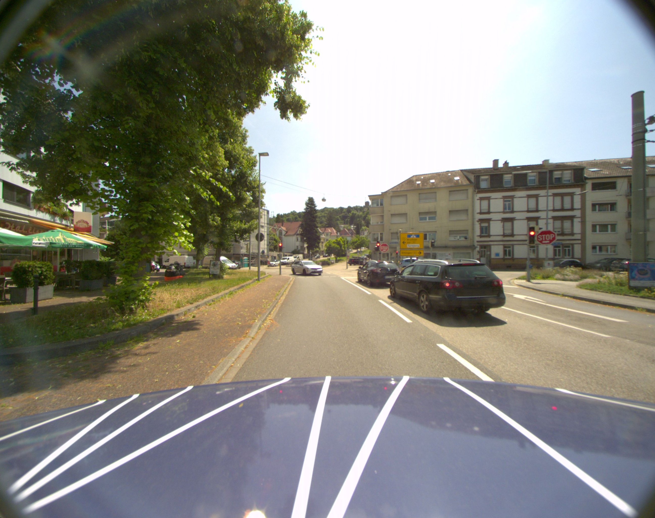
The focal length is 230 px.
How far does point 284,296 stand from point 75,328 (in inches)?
264

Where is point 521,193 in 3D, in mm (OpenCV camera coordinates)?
(26764, -9406, 31978)

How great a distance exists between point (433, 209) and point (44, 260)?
134ft

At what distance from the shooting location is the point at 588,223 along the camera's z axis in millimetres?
30586

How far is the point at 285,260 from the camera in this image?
5610cm

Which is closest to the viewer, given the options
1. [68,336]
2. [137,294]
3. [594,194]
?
[68,336]

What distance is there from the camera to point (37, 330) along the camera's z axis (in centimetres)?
454

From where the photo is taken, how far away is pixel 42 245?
386 inches

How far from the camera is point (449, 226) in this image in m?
34.1

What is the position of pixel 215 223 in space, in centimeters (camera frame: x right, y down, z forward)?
(-621, -208, 1267)

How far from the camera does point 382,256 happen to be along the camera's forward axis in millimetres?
36969

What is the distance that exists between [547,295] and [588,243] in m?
32.8

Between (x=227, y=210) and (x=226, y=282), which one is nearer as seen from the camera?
(x=226, y=282)

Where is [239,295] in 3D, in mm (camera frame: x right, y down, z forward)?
(-3832, 1473, 9927)

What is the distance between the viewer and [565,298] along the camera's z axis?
885 centimetres

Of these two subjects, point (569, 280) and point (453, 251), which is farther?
point (453, 251)

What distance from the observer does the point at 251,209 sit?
887 inches

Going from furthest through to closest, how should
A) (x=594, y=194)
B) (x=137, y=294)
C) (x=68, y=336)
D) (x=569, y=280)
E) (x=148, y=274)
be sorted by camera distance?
(x=594, y=194) → (x=148, y=274) → (x=569, y=280) → (x=137, y=294) → (x=68, y=336)

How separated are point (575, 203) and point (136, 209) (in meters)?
45.9

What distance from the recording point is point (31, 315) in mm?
6436

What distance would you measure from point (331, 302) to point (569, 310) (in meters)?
7.58

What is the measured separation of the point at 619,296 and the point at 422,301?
814 cm

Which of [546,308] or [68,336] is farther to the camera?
[546,308]
